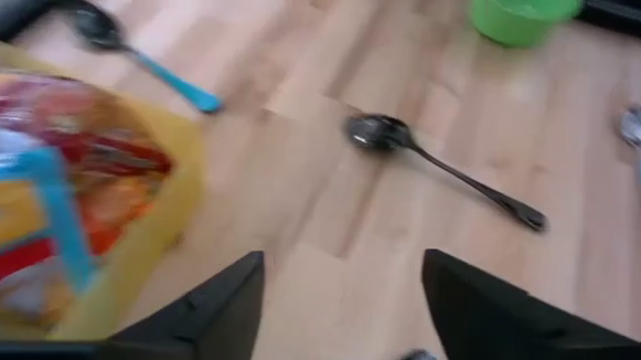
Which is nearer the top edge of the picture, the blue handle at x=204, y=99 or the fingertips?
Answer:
the blue handle at x=204, y=99
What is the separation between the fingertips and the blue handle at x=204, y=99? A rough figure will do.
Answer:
~29 centimeters
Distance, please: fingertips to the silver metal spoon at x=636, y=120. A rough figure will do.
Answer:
~43 centimeters
